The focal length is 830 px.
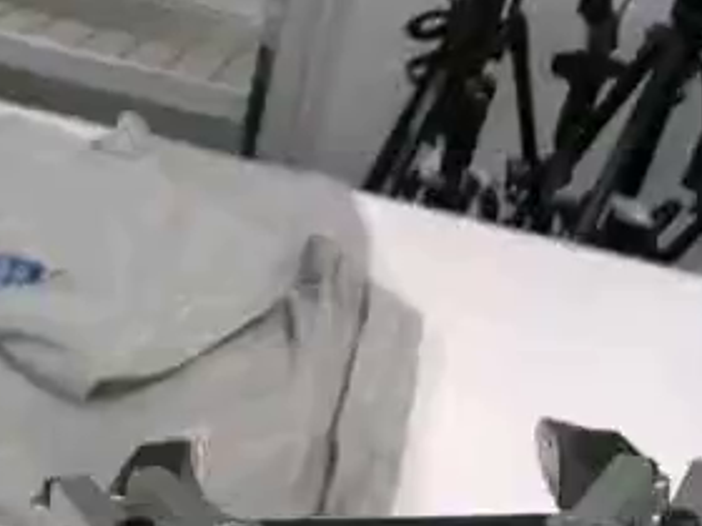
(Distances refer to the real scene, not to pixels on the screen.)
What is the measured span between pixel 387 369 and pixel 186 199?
0.202m

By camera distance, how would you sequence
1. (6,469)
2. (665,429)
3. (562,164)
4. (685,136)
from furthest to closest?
(685,136)
(562,164)
(665,429)
(6,469)

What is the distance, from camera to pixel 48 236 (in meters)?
0.461

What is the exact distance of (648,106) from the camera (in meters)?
1.090

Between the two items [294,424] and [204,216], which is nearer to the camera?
[294,424]

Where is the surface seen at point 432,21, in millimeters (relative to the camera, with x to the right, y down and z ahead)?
(124, -366, 1262)

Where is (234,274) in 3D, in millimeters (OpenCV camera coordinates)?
(-66, 6, 475)

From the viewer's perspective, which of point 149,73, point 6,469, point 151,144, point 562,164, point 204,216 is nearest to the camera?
point 6,469

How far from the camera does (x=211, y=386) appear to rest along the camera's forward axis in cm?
37.8

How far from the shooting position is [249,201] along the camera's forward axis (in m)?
0.565

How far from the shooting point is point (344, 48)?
1419 mm

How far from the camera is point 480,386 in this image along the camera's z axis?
0.430m

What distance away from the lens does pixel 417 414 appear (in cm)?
39.8

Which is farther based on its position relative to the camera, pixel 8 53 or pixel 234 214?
pixel 8 53

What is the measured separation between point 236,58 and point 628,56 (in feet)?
2.158

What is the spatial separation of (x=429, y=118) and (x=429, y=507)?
0.777 meters

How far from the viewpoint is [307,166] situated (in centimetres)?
149.4

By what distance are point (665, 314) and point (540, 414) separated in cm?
19.0

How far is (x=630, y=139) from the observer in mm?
1104

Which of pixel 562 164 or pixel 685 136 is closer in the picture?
pixel 562 164

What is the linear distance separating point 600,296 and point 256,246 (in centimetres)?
23.6

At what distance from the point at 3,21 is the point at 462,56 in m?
0.572

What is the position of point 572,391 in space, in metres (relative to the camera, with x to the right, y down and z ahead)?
(0.120, 0.069, 0.445)
